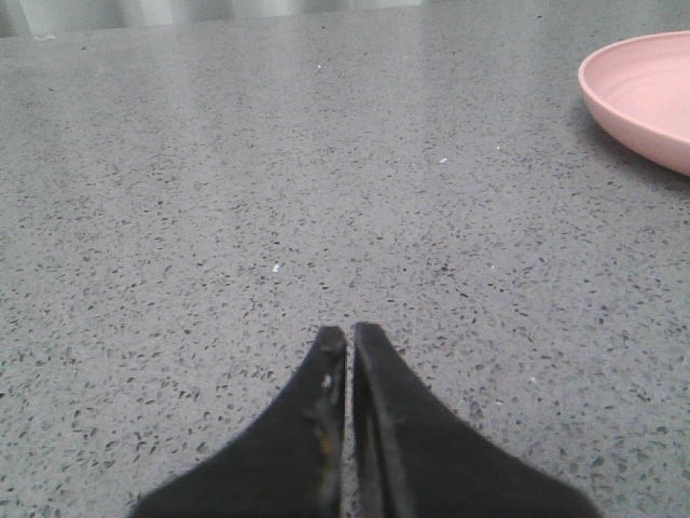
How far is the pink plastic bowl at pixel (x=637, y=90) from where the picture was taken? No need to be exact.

Roughly 13 in

